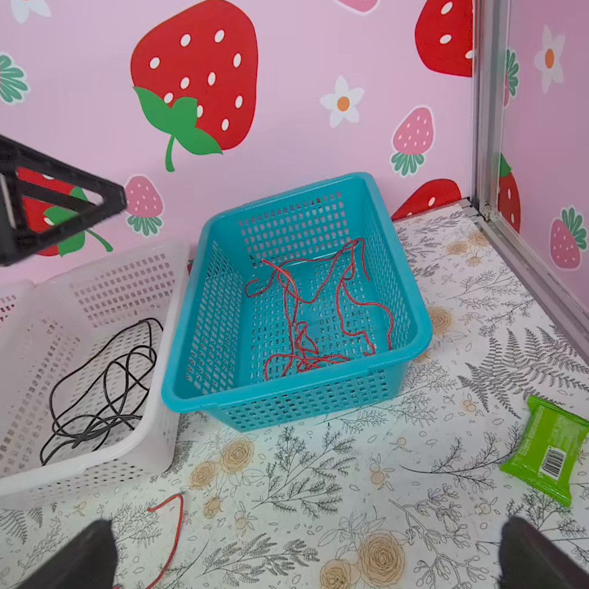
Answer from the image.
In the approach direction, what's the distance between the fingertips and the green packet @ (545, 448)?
199 millimetres
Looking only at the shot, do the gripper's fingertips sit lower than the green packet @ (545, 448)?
yes
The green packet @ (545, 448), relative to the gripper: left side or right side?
right
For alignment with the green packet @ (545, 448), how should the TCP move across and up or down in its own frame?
right by 206 millimetres and down by 158 millimetres
